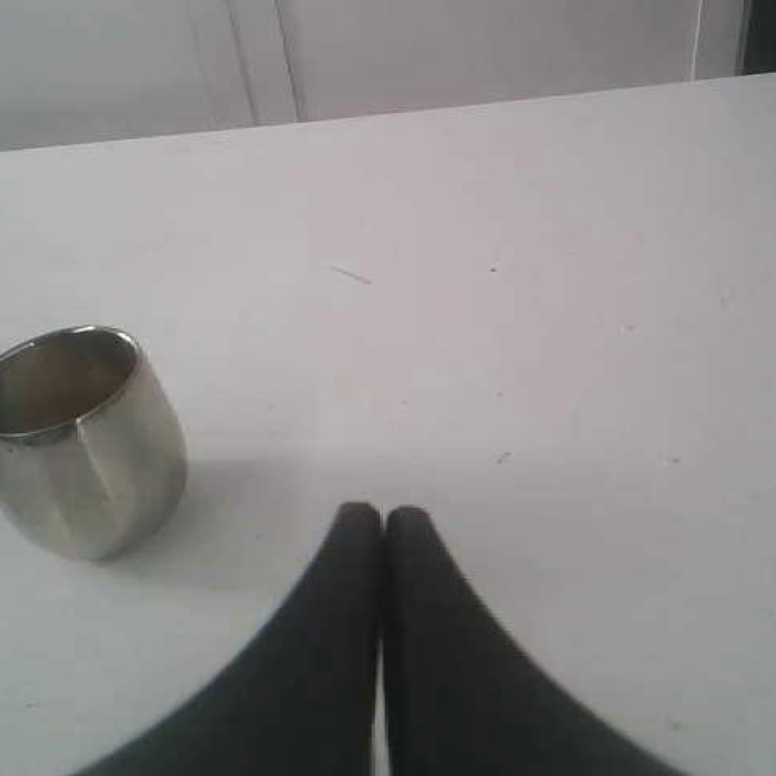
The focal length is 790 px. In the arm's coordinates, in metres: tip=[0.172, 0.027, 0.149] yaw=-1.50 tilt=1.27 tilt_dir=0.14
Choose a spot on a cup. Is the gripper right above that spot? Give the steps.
Cup: pixel (84, 459)
Spot straight below the gripper: below the picture
Gap right in the picture: about -0.128 m
Gap up in the picture: about 0.134 m
Picture right, in the arm's axes = (cos(yaw), sin(yaw)) = (cos(-1.50), sin(-1.50)) = (0.071, -0.997)
Picture up, in the arm's axes = (-sin(yaw), cos(yaw)) = (0.997, 0.071)
Move = gap right * picture right + gap up * picture up = -0.128 * (0.071, -0.997) + 0.134 * (0.997, 0.071) = (0.125, 0.137) m
Goal = tip + move = (0.172, 0.027) + (0.125, 0.137) = (0.297, 0.164) m
Length of the move = sqrt(0.125^2 + 0.137^2) = 0.185 m
Lined up (within 0.02 m)? 0.185 >= 0.02, so no
